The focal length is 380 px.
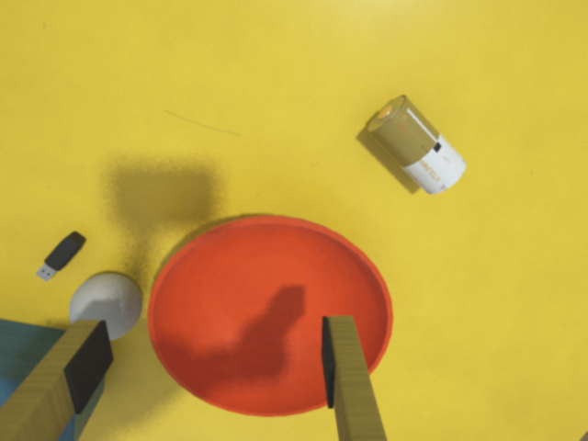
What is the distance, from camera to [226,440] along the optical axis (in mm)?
309

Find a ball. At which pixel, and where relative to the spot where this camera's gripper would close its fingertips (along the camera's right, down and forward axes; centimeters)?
(107, 303), offset (-6.8, -0.9, 3.4)

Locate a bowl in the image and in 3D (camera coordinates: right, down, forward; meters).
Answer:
(264, 312), at (-0.020, 0.062, 0.256)

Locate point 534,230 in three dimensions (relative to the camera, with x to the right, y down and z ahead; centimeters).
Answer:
(15.2, 0.6, 24.2)

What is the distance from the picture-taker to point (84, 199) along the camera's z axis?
224mm

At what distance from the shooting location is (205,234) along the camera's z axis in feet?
0.629

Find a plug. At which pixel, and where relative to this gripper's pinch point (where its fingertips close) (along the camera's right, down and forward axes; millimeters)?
[61, 255], offset (-101, -34, 46)

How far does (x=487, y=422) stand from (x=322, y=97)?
290mm

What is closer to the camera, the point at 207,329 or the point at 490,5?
the point at 490,5

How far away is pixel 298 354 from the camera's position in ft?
0.858

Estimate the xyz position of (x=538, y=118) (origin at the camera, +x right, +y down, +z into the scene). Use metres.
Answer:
(0.137, -0.057, 0.214)

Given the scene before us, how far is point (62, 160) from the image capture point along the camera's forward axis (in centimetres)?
21.5

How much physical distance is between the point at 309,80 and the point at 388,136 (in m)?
0.052

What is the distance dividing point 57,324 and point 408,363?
0.816 feet

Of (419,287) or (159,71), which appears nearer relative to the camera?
(159,71)

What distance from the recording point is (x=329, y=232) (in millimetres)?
194

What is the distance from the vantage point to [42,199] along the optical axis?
0.223 m

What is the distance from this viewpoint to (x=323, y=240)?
0.222m

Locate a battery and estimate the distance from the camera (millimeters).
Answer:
(416, 145), 192 millimeters

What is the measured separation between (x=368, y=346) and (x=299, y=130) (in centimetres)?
13.7

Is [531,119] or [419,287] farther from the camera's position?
[419,287]
